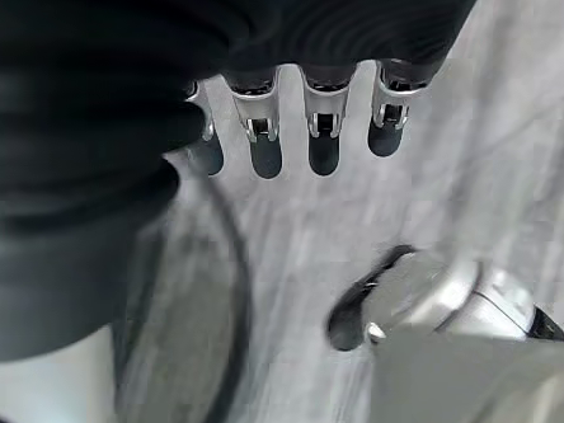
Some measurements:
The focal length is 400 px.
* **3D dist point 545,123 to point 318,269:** 41.0 cm.
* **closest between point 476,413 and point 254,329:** Point 476,413.
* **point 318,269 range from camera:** 62.2 cm.
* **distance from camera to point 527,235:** 56.7 cm.
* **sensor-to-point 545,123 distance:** 57.7 cm.
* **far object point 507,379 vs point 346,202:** Point 346,202.
